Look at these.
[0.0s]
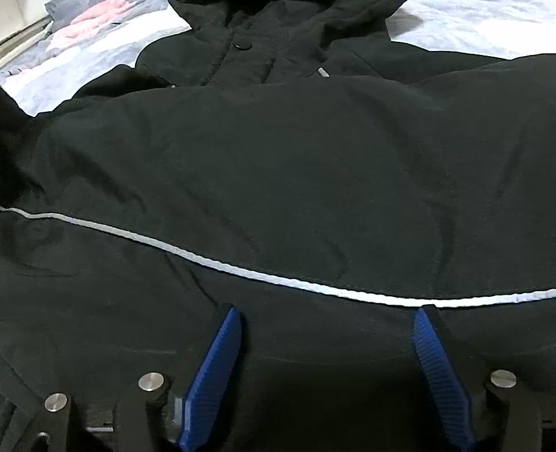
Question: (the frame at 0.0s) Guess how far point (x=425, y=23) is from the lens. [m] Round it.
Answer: 0.31 m

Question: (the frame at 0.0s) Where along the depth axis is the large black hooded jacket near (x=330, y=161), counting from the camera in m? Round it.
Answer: 0.14 m

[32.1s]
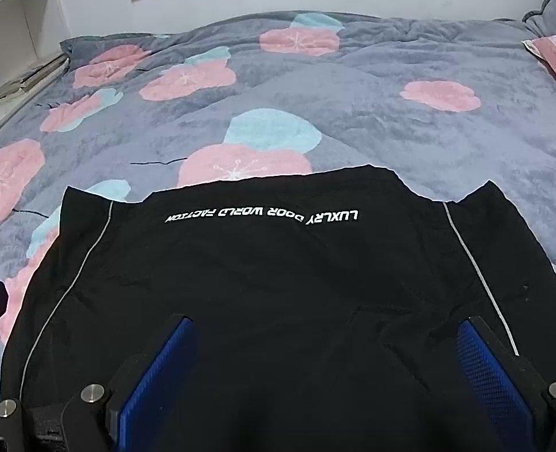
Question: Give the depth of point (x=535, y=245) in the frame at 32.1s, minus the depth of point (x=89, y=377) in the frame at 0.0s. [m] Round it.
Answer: 0.15 m

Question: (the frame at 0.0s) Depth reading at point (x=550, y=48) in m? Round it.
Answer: 0.25 m

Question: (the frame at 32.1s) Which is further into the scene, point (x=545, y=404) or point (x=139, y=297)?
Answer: Point (x=139, y=297)

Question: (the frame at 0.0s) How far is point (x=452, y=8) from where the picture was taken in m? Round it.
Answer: 0.36 m

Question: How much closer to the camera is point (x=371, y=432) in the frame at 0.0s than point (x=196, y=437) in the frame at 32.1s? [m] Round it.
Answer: 0.09 m

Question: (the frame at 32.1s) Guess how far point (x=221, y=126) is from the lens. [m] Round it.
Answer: 0.61 m

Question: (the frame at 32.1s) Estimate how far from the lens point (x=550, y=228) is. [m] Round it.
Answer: 0.34 m

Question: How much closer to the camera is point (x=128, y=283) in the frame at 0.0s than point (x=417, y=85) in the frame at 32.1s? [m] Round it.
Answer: 0.50 m

